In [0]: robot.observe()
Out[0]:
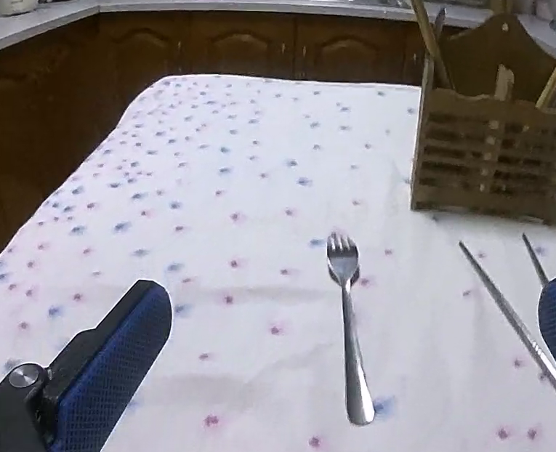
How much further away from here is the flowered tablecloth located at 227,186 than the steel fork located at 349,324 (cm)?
The depth gap between the steel fork located at 349,324 and the farther flowered tablecloth located at 227,186 is 14.2 centimetres.
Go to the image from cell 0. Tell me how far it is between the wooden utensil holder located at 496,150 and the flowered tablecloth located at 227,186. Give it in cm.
The flowered tablecloth located at 227,186 lies at a distance from the wooden utensil holder located at 496,150 of about 24.9 centimetres.
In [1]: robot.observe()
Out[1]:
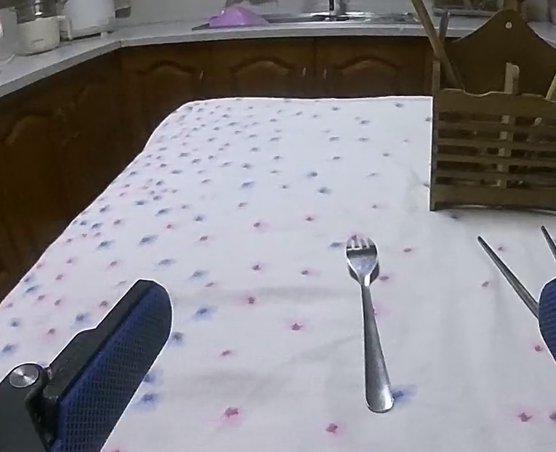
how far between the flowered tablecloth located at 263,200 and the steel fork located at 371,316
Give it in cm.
The distance from the flowered tablecloth located at 263,200 to the steel fork located at 371,316 is 18.6 centimetres.
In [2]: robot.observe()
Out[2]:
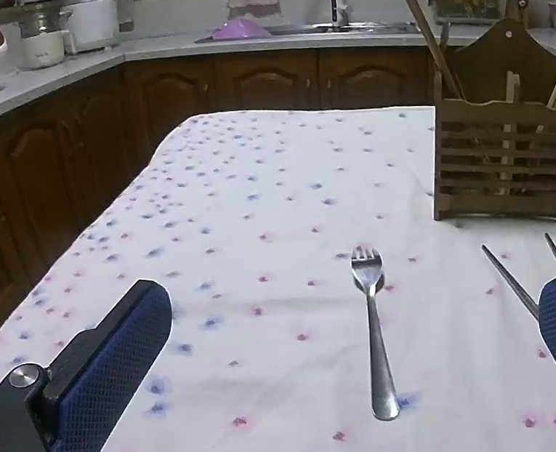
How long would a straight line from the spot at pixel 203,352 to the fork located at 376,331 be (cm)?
Between the spot at pixel 203,352 and the fork located at 376,331, the distance is 11.4 centimetres.
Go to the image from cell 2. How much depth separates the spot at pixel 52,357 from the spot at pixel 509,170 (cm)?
Taking the spot at pixel 52,357 as the reference, the spot at pixel 509,170 is farther away by 7.7 centimetres.
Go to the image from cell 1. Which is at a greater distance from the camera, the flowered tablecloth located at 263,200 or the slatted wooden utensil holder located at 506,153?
Between the flowered tablecloth located at 263,200 and the slatted wooden utensil holder located at 506,153, the greater distance from the camera belongs to the flowered tablecloth.
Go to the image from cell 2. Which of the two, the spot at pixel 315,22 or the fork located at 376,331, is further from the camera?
In terms of distance to the camera, between the spot at pixel 315,22 and the fork located at 376,331 the larger belongs to the spot at pixel 315,22.
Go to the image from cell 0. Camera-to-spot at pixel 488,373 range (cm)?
Seen from the camera, the spot at pixel 488,373 lies at a depth of 24.3 centimetres.
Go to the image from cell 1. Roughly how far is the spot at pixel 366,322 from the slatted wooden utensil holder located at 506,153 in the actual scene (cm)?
The slatted wooden utensil holder located at 506,153 lies at a distance from the spot at pixel 366,322 of about 20.2 centimetres.
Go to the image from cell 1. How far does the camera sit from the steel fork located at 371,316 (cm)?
The z-distance from the camera to the steel fork located at 371,316 is 29.0 centimetres.
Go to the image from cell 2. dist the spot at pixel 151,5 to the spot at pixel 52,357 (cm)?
In the real scene, the spot at pixel 151,5 and the spot at pixel 52,357 are separated by 200.1 centimetres, point to point.
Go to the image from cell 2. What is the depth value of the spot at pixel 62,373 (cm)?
The spot at pixel 62,373 sits 7.9 centimetres from the camera.
